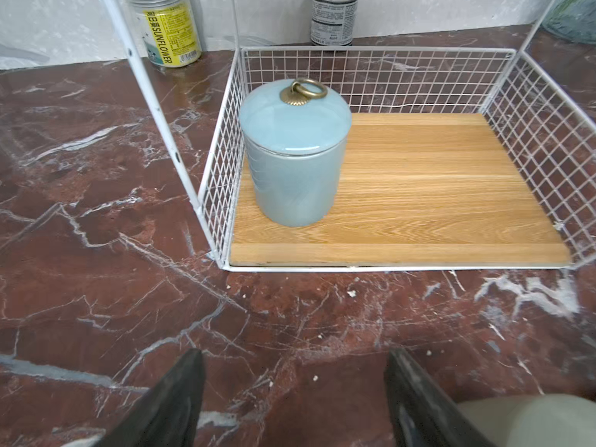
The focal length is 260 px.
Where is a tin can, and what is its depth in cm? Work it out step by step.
Pixel: (333, 0)
Edges: (312, 15), (354, 16)
Size in pixels = sqrt((354 - 312)^2 + (16 - 15)^2) = 42 px
Actual size: about 6.8 cm
Depth = focal length * actual size / size in pixels = 260 * 6.8 / 42 = 42.1 cm
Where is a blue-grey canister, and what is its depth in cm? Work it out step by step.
Pixel: (295, 115)
Edges: (248, 161), (346, 142)
Size in pixels = sqrt((346 - 248)^2 + (161 - 142)^2) = 100 px
Actual size: about 7.1 cm
Depth = focal length * actual size / size in pixels = 260 * 7.1 / 100 = 18.5 cm
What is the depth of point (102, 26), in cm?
40.7
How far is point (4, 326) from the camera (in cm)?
19.6
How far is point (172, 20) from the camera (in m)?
0.361
